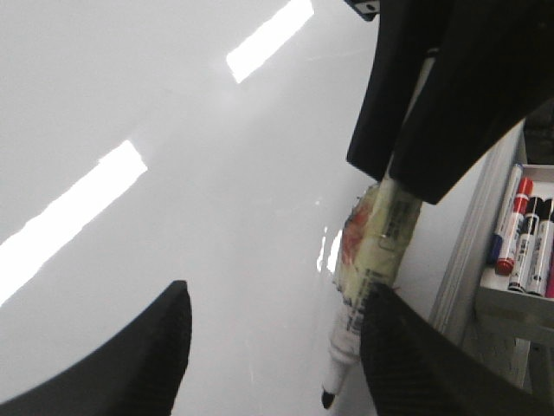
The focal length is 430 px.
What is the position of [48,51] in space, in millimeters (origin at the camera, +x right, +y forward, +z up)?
(-132, 249, 80)

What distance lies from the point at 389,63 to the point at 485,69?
0.030 m

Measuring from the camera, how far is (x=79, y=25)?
26.6 centimetres

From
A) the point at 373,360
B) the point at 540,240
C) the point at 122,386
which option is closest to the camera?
the point at 122,386

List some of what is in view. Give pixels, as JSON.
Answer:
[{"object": "marker", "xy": [371, 278]}]

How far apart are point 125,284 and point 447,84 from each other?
156 mm

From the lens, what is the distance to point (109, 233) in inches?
8.03

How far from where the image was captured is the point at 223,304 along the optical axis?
202 mm

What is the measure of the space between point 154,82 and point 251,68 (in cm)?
6.7

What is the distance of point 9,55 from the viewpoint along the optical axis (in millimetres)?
240

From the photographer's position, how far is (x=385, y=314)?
9.7 cm

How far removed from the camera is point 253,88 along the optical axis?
281 mm

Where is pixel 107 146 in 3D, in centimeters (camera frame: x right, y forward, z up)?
(-9.0, 22.8, 2.4)

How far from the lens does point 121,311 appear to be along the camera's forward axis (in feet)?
0.617

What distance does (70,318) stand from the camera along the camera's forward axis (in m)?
0.181

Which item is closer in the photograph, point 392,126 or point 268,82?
point 392,126

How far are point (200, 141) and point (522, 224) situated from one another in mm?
391

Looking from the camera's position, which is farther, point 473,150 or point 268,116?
point 268,116
